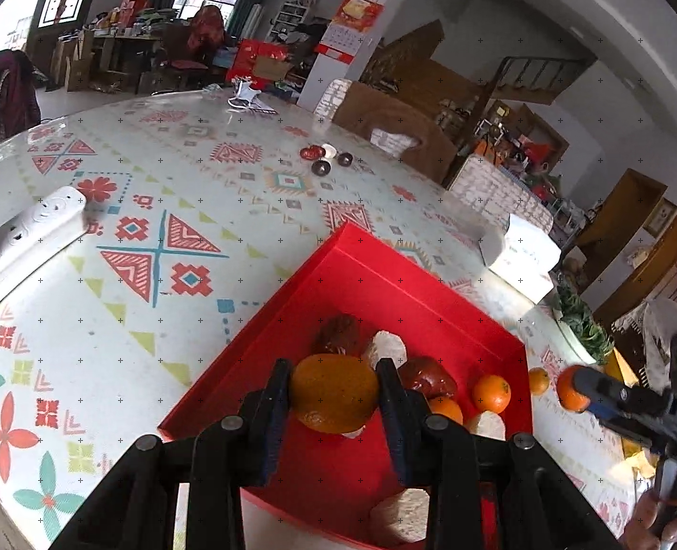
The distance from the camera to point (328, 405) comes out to 9.1 cm.
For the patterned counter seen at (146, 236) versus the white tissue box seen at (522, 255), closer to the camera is the patterned counter.
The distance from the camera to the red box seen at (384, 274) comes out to 28.3 cm.
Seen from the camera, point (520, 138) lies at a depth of 247.0 cm.
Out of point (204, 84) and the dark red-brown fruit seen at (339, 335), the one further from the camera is point (204, 84).
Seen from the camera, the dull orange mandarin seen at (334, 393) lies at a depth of 9.2 cm.
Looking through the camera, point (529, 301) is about 44.9 cm away.
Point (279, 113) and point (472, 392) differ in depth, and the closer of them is point (472, 392).
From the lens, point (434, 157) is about 85.1 cm away.
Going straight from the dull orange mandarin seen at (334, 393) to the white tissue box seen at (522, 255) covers 45.1 cm.
